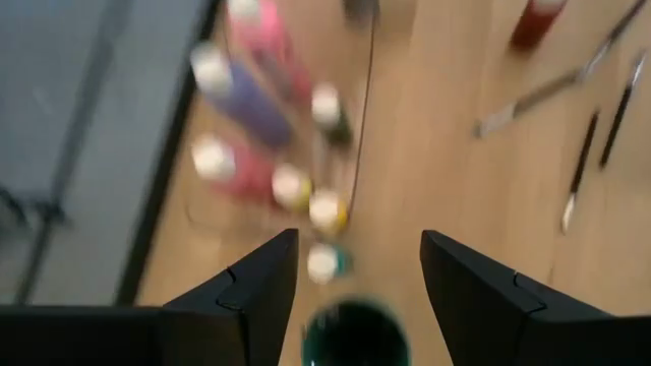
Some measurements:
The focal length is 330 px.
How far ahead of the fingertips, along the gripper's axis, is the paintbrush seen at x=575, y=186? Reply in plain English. Only counting the approach direction, the paintbrush seen at x=575, y=186 is forward of the fingertip plane by 23.5 centimetres.
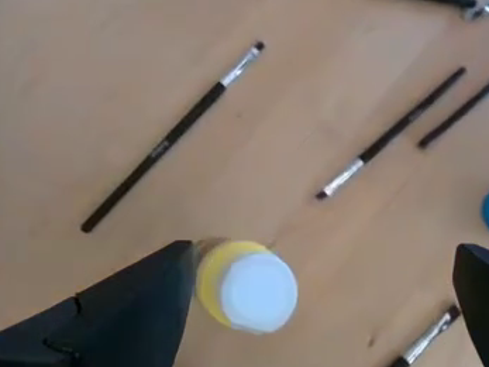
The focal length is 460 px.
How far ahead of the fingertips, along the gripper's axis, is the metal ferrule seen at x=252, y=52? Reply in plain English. Only counting the approach direction, the metal ferrule seen at x=252, y=52 is forward of the fingertip plane by 17.6 centimetres.
